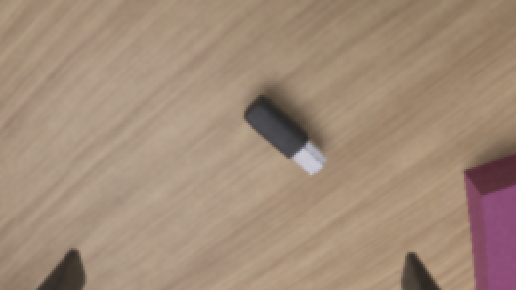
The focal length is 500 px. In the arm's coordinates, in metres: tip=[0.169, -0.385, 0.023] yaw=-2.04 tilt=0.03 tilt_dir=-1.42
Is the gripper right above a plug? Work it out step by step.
Plug: at (284, 134)
Spot straight below the gripper: (248, 122)
Gap right in the picture ≈ 0.018 m
Gap up in the picture ≈ 0.000 m
Picture right, in the arm's axes = (cos(yaw), sin(yaw)) = (cos(-2.04), sin(-2.04)) = (-0.452, -0.892)
Picture up, in the arm's axes = (-sin(yaw), cos(yaw)) = (0.892, -0.452)
Move = gap right · picture right + gap up · picture up = 0.018 · (-0.452, -0.892) + 0.000 · (0.892, -0.452) = (-0.008, -0.016) m
New position = tip + move = (0.169, -0.385) + (-0.008, -0.016) = (0.161, -0.401) m
Length of the move = √((-0.008)² + (-0.016)²) = 0.018 m
Lined up (within 0.02 m)? 0.018 < 0.02, so yes
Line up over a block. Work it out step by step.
Block: at (513, 241)
Spot straight below the gripper: (248, 122)
Gap right in the picture ≈ 0.146 m
Gap up in the picture ≈ -0.058 m
Picture right, in the arm's axes = (cos(yaw), sin(yaw)) = (cos(-2.04), sin(-2.04)) = (-0.452, -0.892)
Picture up, in the arm's axes = (-sin(yaw), cos(yaw)) = (0.892, -0.452)
Move = gap right · picture right + gap up · picture up = 0.146 · (-0.452, -0.892) + (-0.058) · (0.892, -0.452) = (-0.118, -0.104) m
New position = tip + move = (0.169, -0.385) + (-0.118, -0.104) = (0.051, -0.489) m
Length of the move = √((-0.118)² + (-0.104)²) = 0.157 m
Lined up already (within 0.02 m)? 0.157 ≥ 0.02, so no
